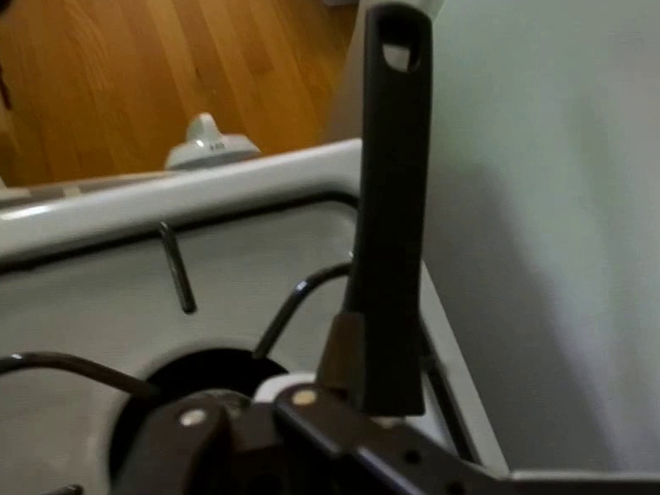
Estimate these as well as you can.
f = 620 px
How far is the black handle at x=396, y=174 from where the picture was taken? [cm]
That's 25.6 cm.

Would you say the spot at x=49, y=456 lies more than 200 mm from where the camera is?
Yes

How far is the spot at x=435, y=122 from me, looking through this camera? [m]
Estimated at 0.476 m.

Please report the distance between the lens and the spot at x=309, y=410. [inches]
4.4 in.

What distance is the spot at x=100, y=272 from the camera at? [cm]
The depth is 33.0 cm.

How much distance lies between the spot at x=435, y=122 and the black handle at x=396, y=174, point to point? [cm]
Roughly 23.6 cm in a straight line.

